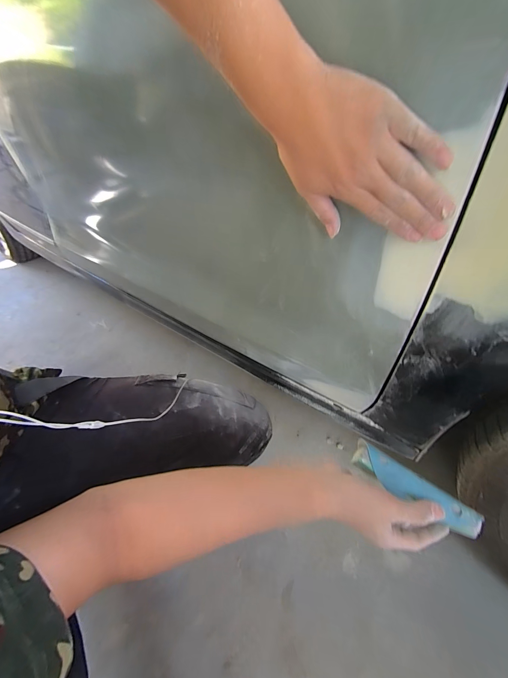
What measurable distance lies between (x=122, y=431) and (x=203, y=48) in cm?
45.8

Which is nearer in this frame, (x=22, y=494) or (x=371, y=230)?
(x=371, y=230)

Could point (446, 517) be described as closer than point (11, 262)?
Yes

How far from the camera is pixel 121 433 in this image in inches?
17.45

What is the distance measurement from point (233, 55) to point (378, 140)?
0.127 metres

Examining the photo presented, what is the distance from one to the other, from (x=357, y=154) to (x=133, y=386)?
47.5 centimetres

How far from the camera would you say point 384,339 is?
38.1cm

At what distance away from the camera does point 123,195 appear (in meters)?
1.223

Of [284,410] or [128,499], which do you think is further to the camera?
[284,410]

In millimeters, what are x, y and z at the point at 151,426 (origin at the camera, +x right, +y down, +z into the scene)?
(-167, 142, 468)

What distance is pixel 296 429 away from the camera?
78.2 centimetres

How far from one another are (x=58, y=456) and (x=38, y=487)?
1.56 inches

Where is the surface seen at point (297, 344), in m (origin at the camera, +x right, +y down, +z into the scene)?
(0.074, 0.009, 0.487)

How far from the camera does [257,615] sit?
0.500 metres

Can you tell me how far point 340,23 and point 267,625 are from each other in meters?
0.787

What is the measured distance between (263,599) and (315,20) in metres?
0.787

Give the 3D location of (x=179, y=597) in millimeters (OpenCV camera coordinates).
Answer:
(-136, 473, 528)

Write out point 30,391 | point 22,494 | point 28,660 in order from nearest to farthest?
point 28,660
point 22,494
point 30,391

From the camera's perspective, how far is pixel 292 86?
222 mm

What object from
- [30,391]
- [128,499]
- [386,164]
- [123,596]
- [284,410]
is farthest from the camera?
[284,410]

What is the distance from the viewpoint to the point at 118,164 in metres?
1.108

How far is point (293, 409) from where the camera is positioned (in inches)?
32.88

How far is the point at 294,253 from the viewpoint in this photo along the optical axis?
0.386 metres
